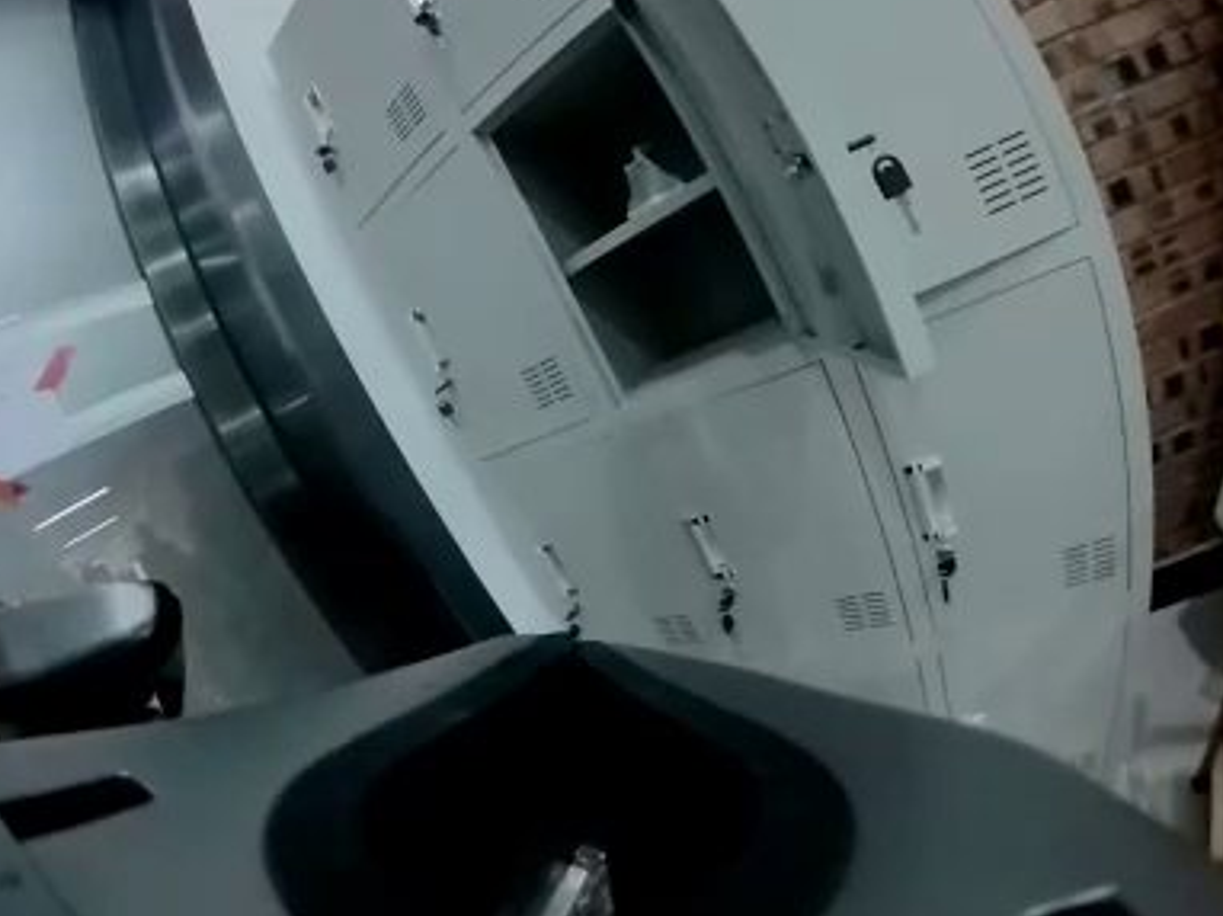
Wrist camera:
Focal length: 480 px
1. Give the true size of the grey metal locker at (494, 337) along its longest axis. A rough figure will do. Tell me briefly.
Somewhere around 437mm.
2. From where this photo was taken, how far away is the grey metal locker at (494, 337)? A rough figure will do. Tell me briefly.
710mm or so.
